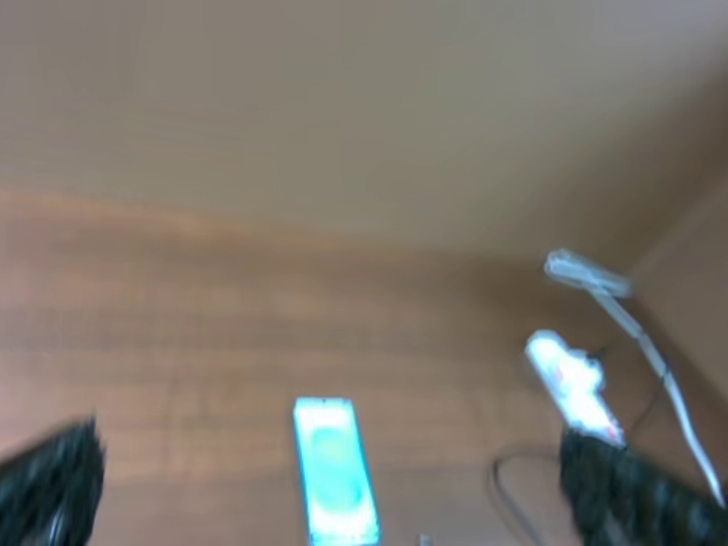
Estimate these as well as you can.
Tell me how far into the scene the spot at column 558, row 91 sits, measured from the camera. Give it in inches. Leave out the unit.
28.3

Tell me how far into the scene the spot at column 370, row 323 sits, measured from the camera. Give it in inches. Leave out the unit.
26.8

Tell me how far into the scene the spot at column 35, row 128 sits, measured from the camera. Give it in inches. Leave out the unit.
21.8

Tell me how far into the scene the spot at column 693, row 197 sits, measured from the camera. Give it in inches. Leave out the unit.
37.8

